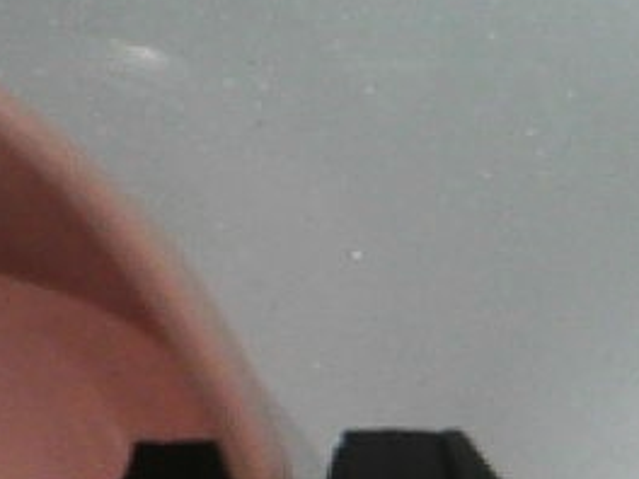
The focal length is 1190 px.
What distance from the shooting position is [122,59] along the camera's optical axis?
0.16m

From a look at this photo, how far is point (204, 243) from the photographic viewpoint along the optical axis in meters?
0.16

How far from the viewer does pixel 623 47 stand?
159 mm

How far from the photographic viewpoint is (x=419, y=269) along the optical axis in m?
0.16

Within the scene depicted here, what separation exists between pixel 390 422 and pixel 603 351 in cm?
3.0

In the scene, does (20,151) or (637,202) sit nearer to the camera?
(20,151)

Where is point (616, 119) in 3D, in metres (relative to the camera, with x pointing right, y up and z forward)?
(0.039, 0.016, 0.160)

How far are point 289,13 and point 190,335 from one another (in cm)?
4.5

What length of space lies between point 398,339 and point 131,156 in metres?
0.04

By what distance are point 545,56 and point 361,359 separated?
48mm

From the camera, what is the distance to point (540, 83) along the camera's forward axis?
15.9 centimetres

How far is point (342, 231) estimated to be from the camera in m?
0.16

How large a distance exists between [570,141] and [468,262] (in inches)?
0.83

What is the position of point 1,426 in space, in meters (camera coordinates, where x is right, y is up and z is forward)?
(-0.040, -0.024, 0.151)

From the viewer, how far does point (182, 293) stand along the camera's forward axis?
0.488 ft

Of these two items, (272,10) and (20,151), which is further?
(272,10)

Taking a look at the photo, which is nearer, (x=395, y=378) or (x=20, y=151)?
(x=20, y=151)

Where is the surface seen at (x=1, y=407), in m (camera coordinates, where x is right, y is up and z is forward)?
(-0.040, -0.021, 0.150)

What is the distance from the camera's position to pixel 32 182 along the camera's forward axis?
0.13 m

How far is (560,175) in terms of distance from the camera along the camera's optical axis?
6.32 inches
